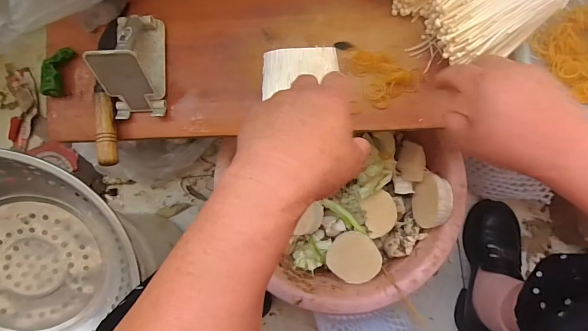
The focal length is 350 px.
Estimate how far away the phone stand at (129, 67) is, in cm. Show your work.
Edges: (124, 17), (124, 120)
True span ~ 13.0 cm
Span in pixels = 120 - 17 = 103 px
Distance = focal length * true span / span in pixels = 350 * 13.0 / 103 = 44.2 cm
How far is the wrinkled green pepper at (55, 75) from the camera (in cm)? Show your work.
Edges: (66, 47), (51, 97)
True span ~ 7.1 cm
Span in pixels = sqrt((66 - 51)**2 + (97 - 47)**2) = 52 px
Distance = focal length * true span / span in pixels = 350 * 7.1 / 52 = 47.8 cm
